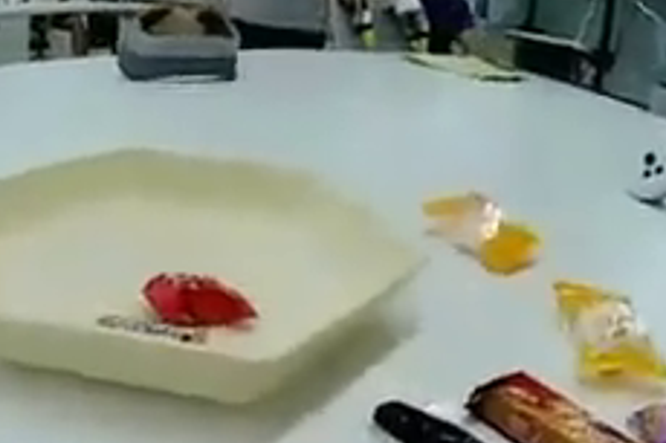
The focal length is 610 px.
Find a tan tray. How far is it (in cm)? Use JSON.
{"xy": [62, 244], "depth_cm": 30.0}
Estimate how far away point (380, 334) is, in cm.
26.2
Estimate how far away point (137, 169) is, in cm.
35.1
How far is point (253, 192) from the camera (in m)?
0.347
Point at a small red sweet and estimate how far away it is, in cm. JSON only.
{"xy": [183, 299], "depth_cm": 23.8}
